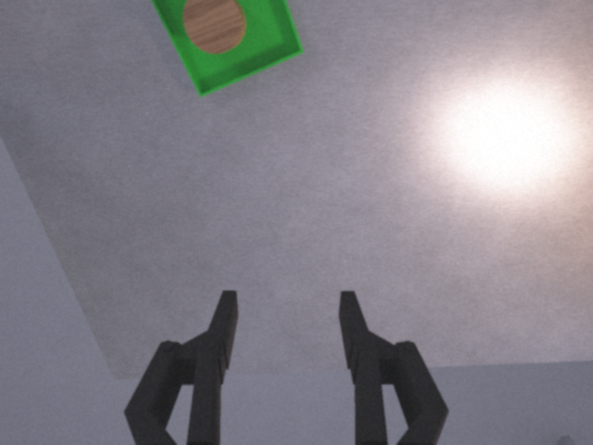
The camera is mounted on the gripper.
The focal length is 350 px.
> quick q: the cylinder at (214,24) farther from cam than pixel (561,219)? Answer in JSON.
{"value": false}
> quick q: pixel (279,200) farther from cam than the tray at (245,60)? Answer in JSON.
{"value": true}
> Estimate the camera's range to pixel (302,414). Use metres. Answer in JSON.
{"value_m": 2.22}
